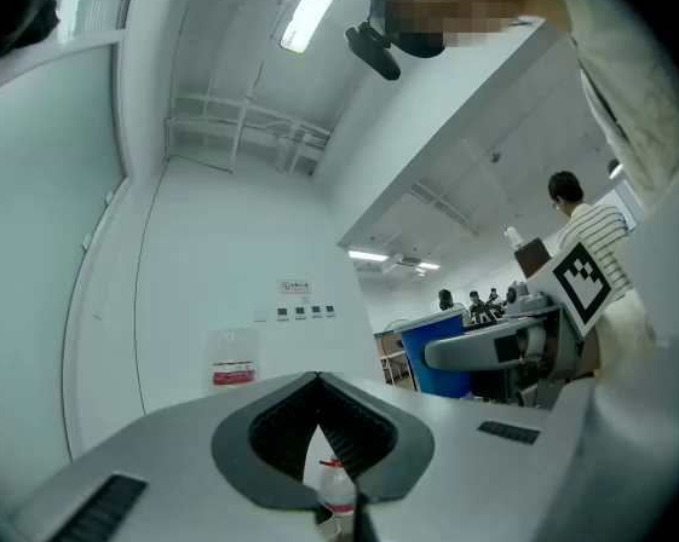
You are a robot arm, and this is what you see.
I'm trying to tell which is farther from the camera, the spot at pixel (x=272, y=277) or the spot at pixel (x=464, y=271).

the spot at pixel (x=464, y=271)

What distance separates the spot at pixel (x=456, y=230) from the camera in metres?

4.73 m

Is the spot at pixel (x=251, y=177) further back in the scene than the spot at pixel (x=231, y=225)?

yes

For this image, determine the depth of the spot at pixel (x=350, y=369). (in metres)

1.32 m

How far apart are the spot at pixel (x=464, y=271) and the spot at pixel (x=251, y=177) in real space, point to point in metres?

5.95 m

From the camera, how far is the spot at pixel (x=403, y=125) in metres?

1.27 m

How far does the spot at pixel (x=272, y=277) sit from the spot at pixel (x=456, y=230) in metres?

5.27 m

